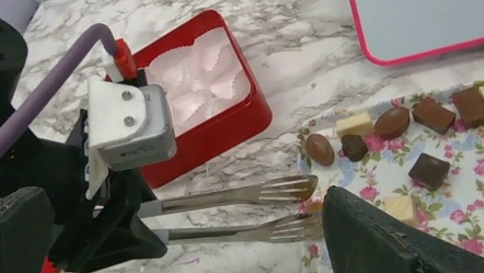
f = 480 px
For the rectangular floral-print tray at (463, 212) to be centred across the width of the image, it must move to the left.
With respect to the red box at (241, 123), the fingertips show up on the left side of the frame.
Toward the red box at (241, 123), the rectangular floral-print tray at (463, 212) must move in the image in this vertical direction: up.
